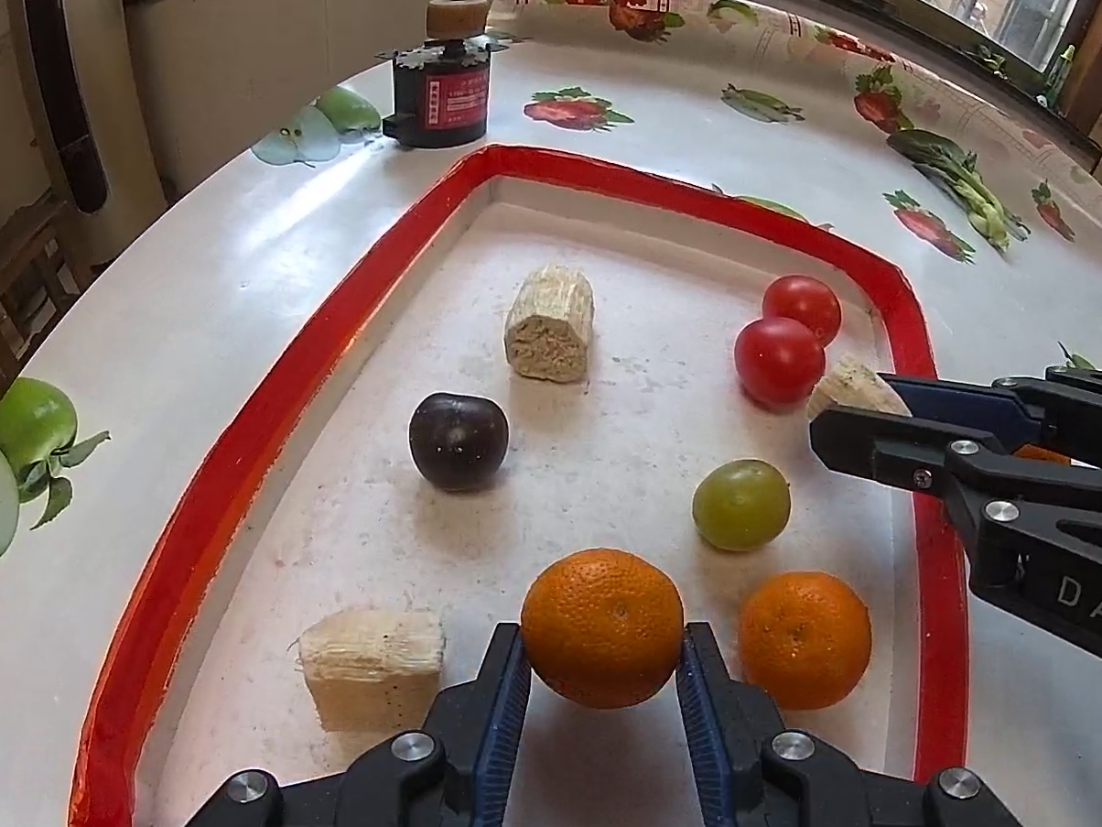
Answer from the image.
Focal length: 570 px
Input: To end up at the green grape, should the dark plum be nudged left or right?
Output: Right.
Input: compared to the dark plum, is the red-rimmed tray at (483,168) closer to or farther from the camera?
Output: Farther.
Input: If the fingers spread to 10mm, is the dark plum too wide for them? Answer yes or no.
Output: Yes.
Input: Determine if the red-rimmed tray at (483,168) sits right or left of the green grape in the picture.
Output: Left.
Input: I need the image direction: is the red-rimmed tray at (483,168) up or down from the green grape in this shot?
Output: Up.
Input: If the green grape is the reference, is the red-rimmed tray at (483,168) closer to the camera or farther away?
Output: Farther.
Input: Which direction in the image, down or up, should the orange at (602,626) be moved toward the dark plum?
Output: Up.
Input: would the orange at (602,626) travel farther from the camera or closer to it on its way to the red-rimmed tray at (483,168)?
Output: Farther.
